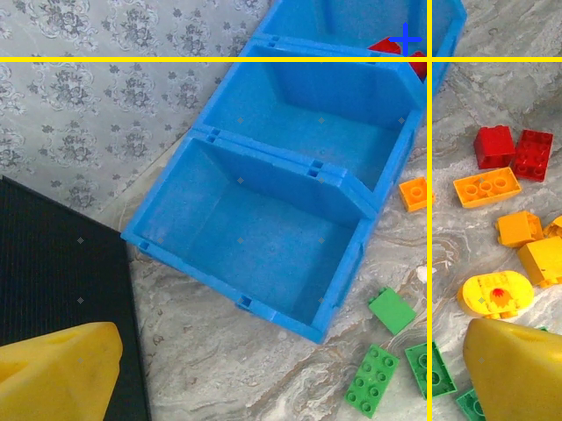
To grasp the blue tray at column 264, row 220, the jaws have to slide left.
